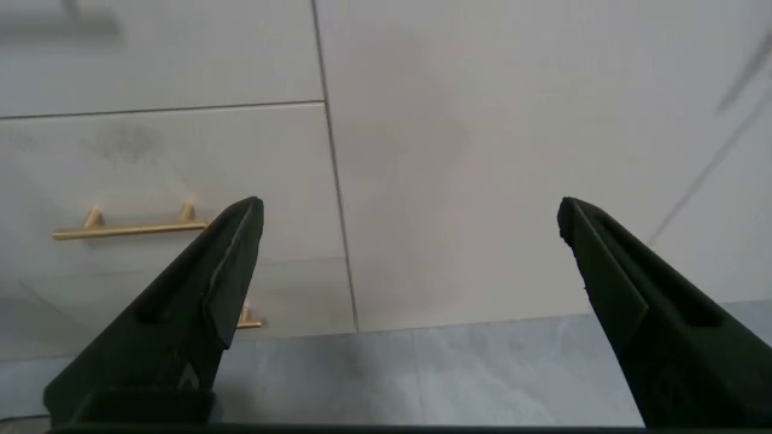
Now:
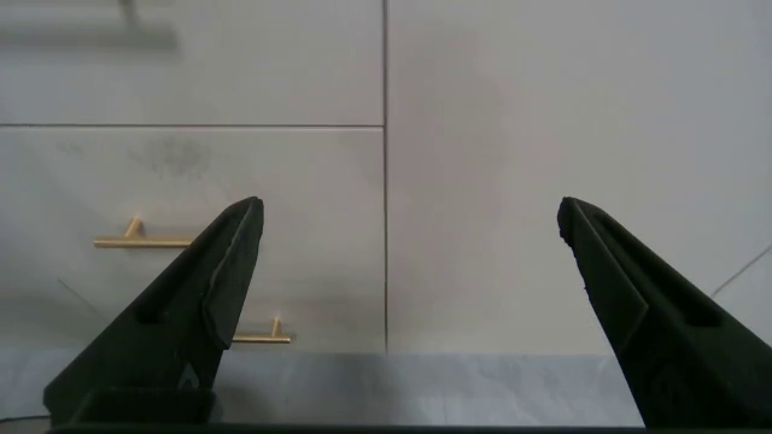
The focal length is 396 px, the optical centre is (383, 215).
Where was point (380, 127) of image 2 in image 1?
[321, 102]
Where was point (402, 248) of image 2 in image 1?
[358, 223]
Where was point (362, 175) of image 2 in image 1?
[310, 151]
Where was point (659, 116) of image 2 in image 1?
[571, 79]
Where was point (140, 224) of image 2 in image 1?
[99, 215]
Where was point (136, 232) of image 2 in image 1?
[96, 222]
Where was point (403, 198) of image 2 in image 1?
[352, 172]
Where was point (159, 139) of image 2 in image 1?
[110, 126]
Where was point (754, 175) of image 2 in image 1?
[662, 131]
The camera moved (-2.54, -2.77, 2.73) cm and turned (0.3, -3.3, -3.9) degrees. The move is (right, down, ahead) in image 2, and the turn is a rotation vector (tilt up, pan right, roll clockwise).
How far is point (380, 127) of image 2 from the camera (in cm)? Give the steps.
In image 1: (321, 102)
Lens distortion: small
Without the rotation = (321, 102) rotated by (-0.3, 3.3, 3.9) degrees = (352, 102)
Parallax in x = 352 - 380 = -28 px
Pixels from centre = 352 - 383 = -31 px
Depth = (focal length · move right - pixels from centre · move ahead) / parallax = (396 · (-2.54) - (-31) · 2.73) / (-28) = (-1005.84 - (-84.63)) / (-28) = -921.21 / (-28) = 32.9 cm
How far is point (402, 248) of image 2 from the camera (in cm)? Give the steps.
In image 1: (358, 223)
Lens distortion: small
Without the rotation = (358, 223) rotated by (-0.3, 3.3, 3.9) degrees = (380, 224)
Parallax in y = 224 - 248 = -24 px
Pixels from centre = 224 - 215 = 9 px
Depth = (focal length · move down - pixels from centre · move ahead) / parallax = (396 · (-2.77) - 9 · 2.73) / (-24) = (-1096.92 - 24.57) / (-24) = -1121.49 / (-24) = 46.7 cm
